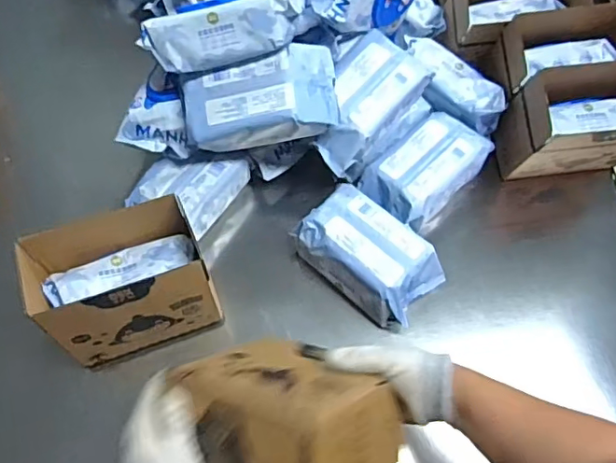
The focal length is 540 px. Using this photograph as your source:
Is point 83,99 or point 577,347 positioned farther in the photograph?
point 83,99

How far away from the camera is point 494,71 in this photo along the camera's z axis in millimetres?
842

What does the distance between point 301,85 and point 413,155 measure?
0.657 feet

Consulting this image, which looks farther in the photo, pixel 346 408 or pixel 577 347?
pixel 577 347

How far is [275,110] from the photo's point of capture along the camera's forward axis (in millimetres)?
670

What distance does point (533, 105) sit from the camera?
720 millimetres

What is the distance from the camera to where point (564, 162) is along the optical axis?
78.4 cm

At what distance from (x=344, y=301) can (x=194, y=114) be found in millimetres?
320

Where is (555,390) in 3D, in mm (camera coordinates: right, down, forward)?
(315, 202, 687)

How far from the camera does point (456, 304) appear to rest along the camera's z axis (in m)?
0.75

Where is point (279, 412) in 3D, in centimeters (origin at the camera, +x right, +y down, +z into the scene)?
(-2.5, 15.7, 46.9)

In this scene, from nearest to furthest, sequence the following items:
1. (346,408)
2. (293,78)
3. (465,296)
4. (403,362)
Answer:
(346,408), (403,362), (293,78), (465,296)

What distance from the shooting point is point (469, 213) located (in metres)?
0.83

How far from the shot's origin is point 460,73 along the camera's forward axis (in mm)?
804

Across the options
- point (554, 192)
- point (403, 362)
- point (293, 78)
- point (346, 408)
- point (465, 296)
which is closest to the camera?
point (346, 408)

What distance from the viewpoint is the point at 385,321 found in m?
0.71

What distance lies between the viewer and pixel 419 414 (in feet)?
1.76

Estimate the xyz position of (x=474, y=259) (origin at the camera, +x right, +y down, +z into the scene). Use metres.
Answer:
(0.243, 0.040, 0.788)

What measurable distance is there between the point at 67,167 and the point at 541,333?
0.73 m

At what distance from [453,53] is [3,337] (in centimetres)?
75.1

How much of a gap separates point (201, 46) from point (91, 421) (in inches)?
19.57

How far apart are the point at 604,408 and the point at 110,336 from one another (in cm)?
61.6

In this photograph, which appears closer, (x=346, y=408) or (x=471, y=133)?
(x=346, y=408)
